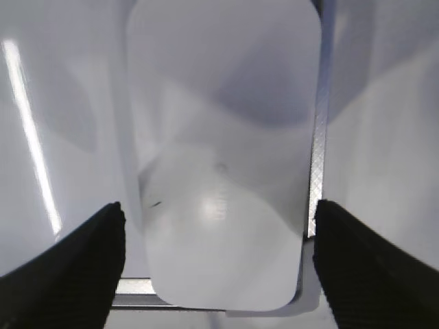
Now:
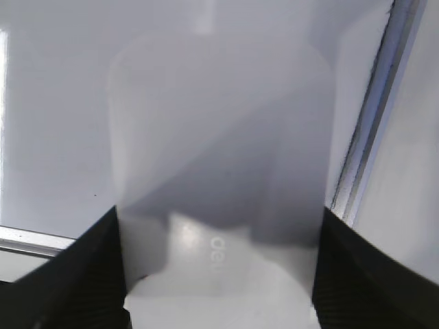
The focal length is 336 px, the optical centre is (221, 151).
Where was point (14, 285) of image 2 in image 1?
on the gripper
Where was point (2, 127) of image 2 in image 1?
out of view
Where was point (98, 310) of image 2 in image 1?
on the gripper
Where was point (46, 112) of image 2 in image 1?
out of view
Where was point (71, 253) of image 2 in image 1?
on the gripper
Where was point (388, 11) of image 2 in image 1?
out of view
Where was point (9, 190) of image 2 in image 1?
out of view
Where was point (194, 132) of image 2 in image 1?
out of view
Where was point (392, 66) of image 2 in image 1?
out of view
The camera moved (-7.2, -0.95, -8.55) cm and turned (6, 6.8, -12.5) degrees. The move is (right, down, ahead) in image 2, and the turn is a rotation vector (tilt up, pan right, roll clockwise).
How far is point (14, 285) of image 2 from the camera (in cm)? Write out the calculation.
Same point in image 1: it moves with the camera, so can't triangulate
Estimated depth ~ 7.1 cm
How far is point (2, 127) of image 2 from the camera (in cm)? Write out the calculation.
Same point in image 1: out of view, so can't triangulate
Estimated depth ~ 23.9 cm
